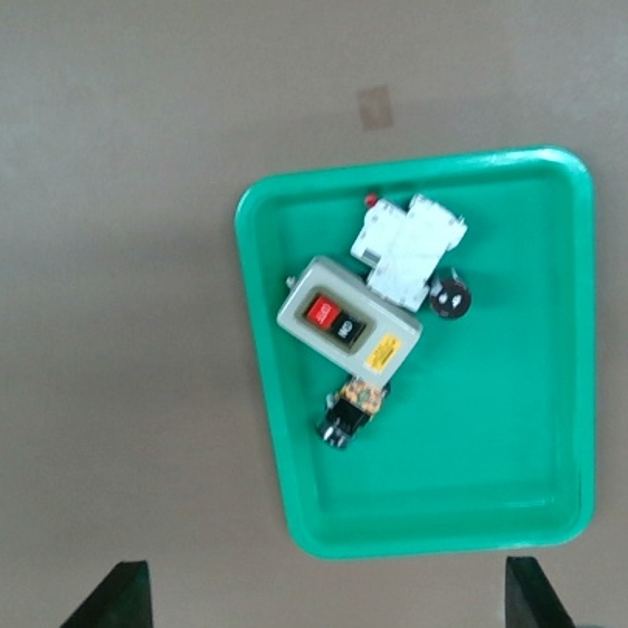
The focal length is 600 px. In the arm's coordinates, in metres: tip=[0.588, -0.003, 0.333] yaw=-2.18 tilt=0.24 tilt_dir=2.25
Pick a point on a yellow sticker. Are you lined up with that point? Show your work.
Yellow sticker: pixel (389, 343)
Going straight down, the gripper lands at: (381, 305)
Gap right in the picture ~ 0.006 m
Gap up in the picture ~ -0.028 m
Picture right, in the arm's axes = (cos(yaw), sin(yaw)) = (cos(-2.18), sin(-2.18)) = (-0.572, -0.820)
Picture up, in the arm's axes = (-sin(yaw), cos(yaw)) = (0.820, -0.572)
Move = gap right * picture right + gap up * picture up = 0.006 * (-0.572, -0.820) + (-0.028) * (0.820, -0.572) = (-0.026, 0.011) m
New position = tip + move = (0.588, -0.003) + (-0.026, 0.011) = (0.562, 0.008) m
Distance to move = sqrt((-0.026)**2 + 0.011**2) = 0.028 m
Lined up (within 0.02 m)? 0.028 >= 0.02, so no
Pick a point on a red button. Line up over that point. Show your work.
Red button: pixel (324, 312)
Going straight down, the gripper lands at: (381, 305)
Gap right in the picture ~ -0.041 m
Gap up in the picture ~ -0.003 m
Picture right, in the arm's axes = (cos(yaw), sin(yaw)) = (cos(-2.18), sin(-2.18)) = (-0.572, -0.820)
Picture up, in the arm's axes = (-sin(yaw), cos(yaw)) = (0.820, -0.572)
Move = gap right * picture right + gap up * picture up = -0.041 * (-0.572, -0.820) + (-0.003) * (0.820, -0.572) = (0.021, 0.035) m
New position = tip + move = (0.588, -0.003) + (0.021, 0.035) = (0.609, 0.032) m
Distance to move = sqrt(0.021**2 + 0.035**2) = 0.041 m
Already lined up (within 0.02 m)? 0.041 >= 0.02, so no
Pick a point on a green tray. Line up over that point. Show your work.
Green tray: pixel (476, 456)
Going straight down, the gripper lands at: (381, 305)
Gap right in the picture ~ 0.079 m
Gap up in the picture ~ -0.148 m
Picture right, in the arm's axes = (cos(yaw), sin(yaw)) = (cos(-2.18), sin(-2.18)) = (-0.572, -0.820)
Picture up, in the arm's axes = (-sin(yaw), cos(yaw)) = (0.820, -0.572)
Move = gap right * picture right + gap up * picture up = 0.079 * (-0.572, -0.820) + (-0.148) * (0.820, -0.572) = (-0.167, 0.020) m
New position = tip + move = (0.588, -0.003) + (-0.167, 0.020) = (0.421, 0.017) m
Distance to move = sqrt((-0.167)**2 + 0.020**2) = 0.168 m
Already lined up (within 0.02 m)? 0.168 >= 0.02, so no
